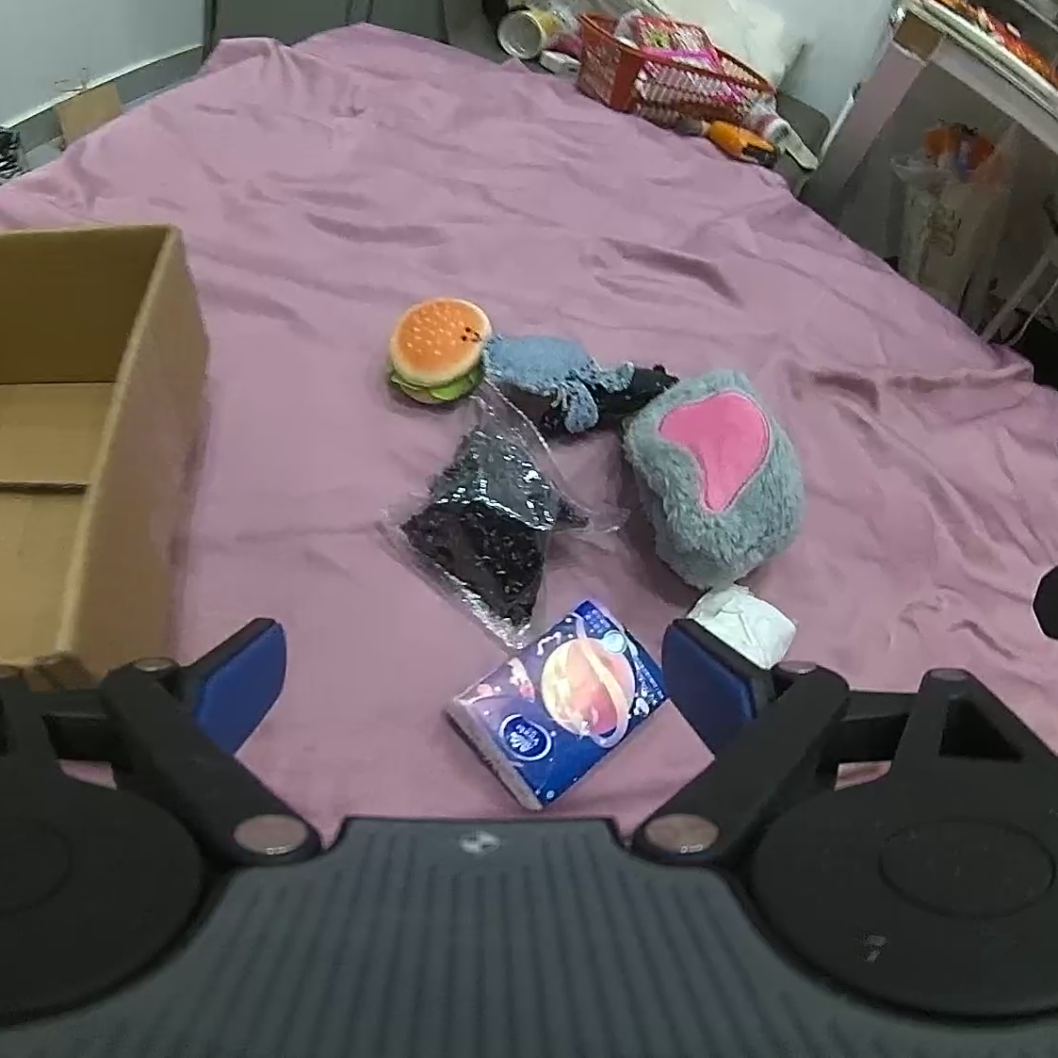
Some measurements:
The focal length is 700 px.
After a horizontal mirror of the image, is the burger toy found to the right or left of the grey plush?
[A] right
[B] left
A
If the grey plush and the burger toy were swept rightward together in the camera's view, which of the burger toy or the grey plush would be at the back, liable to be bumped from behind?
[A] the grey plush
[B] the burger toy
B
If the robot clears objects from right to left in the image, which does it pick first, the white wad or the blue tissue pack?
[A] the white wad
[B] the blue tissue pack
A
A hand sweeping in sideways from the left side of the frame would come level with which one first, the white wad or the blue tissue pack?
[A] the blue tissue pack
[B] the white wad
A
